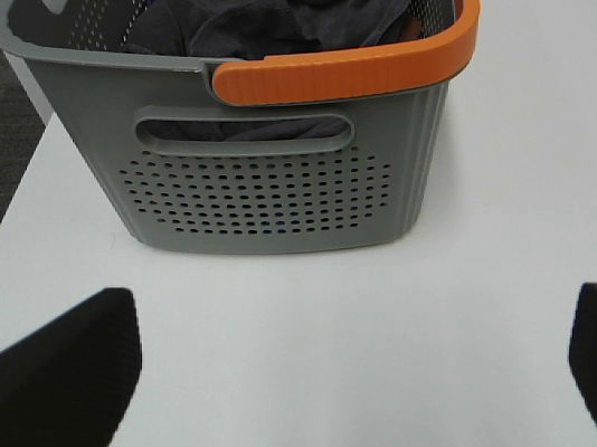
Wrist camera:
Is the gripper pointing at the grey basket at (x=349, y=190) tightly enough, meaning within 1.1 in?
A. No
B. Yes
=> A
